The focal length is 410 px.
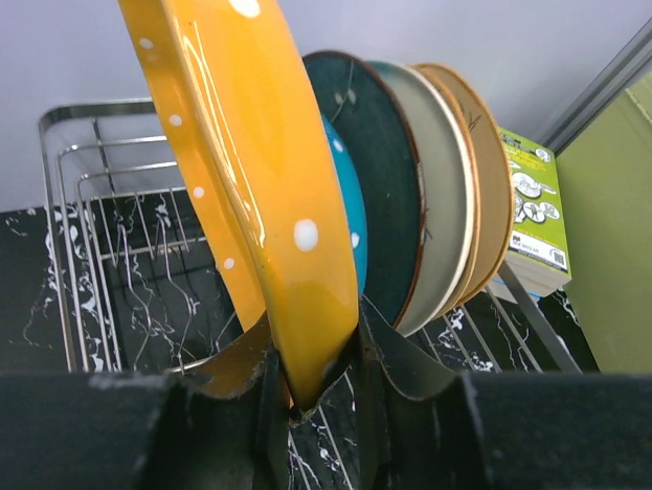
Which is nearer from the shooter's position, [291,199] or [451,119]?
[291,199]

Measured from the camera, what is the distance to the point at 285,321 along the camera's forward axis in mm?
94

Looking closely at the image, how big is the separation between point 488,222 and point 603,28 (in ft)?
1.252

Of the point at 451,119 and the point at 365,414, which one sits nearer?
the point at 365,414

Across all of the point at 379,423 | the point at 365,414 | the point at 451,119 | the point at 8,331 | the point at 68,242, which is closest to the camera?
the point at 379,423

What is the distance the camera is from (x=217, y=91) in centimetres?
7.7

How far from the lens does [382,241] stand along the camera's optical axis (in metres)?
0.248

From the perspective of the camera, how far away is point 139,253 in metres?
0.369

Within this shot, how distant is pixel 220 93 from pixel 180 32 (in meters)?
0.012

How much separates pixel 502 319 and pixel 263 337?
40.2 cm

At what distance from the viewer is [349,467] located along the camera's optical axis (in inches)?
12.55

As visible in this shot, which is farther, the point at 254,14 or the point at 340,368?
the point at 340,368

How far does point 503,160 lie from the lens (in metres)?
0.258

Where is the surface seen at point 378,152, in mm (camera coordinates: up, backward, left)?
(56, -249, -32)

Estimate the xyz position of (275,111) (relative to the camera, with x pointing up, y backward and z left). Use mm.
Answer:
(27, -83, 10)

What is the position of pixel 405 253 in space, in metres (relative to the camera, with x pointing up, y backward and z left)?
(-0.005, -0.226, -0.044)

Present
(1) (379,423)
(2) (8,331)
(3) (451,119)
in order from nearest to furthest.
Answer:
(1) (379,423) < (3) (451,119) < (2) (8,331)

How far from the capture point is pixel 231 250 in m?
0.235

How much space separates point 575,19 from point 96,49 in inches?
18.32

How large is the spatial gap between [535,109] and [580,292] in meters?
0.260

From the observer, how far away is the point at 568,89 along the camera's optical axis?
551mm

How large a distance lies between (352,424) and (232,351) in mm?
279

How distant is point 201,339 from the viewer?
0.342 m
